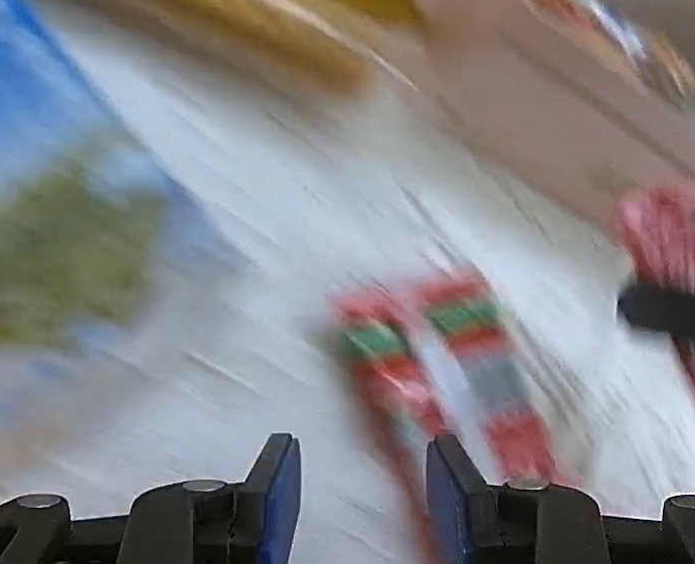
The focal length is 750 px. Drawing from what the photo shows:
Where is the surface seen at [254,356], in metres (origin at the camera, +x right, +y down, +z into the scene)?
(-0.026, 0.021, 0.211)

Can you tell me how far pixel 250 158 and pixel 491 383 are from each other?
106mm

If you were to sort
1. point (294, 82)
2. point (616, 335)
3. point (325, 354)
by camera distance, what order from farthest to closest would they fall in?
point (616, 335) > point (294, 82) > point (325, 354)

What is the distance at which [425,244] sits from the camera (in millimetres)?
264

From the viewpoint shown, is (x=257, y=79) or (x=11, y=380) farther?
(x=257, y=79)

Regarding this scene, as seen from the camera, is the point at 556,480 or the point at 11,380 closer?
the point at 11,380

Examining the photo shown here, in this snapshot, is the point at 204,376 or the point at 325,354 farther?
the point at 325,354

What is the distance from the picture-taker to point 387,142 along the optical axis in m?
0.28

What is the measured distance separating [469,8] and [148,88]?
0.13 m

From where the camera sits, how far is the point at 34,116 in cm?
18.8

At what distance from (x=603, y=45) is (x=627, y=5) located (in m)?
0.12

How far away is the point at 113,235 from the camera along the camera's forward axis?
7.45 inches

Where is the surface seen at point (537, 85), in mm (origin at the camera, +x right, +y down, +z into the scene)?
(71, -73, 268)

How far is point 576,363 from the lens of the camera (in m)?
0.28

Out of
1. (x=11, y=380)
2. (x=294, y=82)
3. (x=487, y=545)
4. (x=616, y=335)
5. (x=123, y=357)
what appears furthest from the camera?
(x=616, y=335)

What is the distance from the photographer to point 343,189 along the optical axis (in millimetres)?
255

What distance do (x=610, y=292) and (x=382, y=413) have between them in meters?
0.14

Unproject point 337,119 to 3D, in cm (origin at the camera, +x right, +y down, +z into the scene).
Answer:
(-0.4, -5.9, 26.8)

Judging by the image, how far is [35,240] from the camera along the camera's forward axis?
176 millimetres

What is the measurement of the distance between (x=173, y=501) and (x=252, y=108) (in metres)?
0.18

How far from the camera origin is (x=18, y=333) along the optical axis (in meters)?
0.17

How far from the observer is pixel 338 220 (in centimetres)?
24.8

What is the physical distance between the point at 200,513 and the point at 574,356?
211 millimetres
